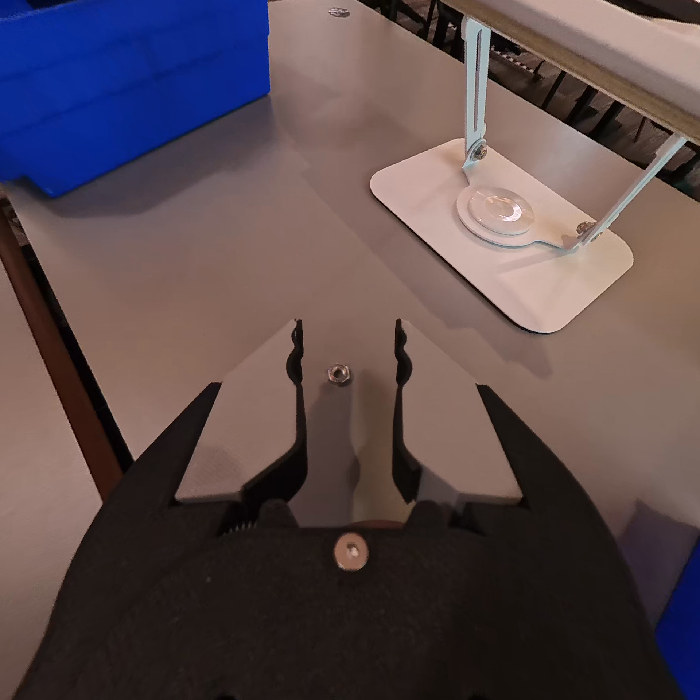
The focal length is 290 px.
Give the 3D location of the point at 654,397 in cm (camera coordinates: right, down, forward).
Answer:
(22.3, 3.5, 21.5)

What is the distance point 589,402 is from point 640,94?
17.5 cm

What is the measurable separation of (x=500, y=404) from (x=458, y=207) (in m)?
0.254

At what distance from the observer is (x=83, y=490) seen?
0.161 metres

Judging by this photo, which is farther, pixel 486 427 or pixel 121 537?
pixel 486 427

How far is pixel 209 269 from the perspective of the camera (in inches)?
9.21

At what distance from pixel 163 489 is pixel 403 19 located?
11.289 feet

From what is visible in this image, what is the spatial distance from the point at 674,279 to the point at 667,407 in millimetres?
141

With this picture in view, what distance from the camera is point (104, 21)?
0.208m

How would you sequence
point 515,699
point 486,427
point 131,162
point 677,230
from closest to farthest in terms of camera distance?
point 515,699, point 486,427, point 131,162, point 677,230

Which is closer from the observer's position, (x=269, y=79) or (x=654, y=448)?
(x=654, y=448)

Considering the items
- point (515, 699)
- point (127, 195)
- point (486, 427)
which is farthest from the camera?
point (127, 195)

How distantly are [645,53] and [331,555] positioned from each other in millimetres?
200

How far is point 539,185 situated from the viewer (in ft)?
1.019

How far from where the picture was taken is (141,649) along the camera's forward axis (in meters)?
0.040

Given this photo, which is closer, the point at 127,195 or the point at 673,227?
the point at 127,195

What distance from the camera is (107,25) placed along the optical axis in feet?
0.691

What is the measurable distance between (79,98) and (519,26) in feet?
0.992

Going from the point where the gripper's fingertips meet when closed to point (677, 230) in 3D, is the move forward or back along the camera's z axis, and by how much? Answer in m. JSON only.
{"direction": "forward", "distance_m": 0.151}

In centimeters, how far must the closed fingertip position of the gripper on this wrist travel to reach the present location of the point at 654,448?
22.6

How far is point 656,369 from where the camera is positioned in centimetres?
22.6

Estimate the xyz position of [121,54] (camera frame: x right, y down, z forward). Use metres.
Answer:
(-0.176, -0.228, 0.226)

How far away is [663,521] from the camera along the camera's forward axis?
0.178 metres

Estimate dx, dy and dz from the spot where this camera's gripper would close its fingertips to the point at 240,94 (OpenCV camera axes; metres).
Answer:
(-0.120, -0.266, 0.170)

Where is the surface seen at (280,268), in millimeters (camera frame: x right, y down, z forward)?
(-57, -66, 240)

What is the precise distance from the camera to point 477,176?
0.305m

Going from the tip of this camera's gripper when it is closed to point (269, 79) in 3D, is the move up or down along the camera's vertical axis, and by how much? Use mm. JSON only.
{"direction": "up", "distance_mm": 297}
